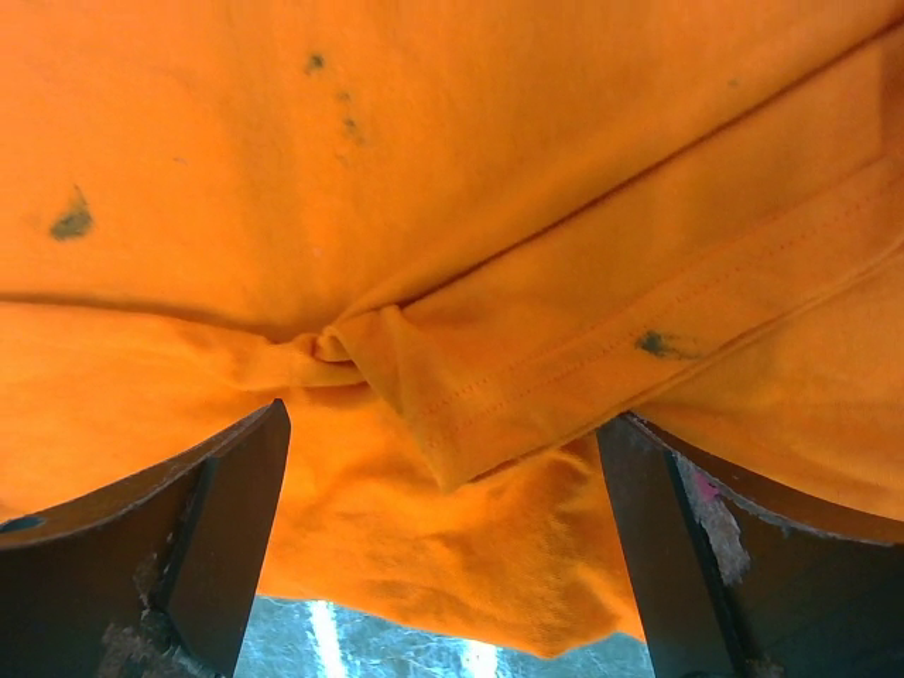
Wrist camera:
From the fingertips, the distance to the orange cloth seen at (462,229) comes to 2.0 in.
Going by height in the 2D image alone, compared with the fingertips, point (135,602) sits lower.
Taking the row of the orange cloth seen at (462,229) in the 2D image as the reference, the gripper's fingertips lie below it.
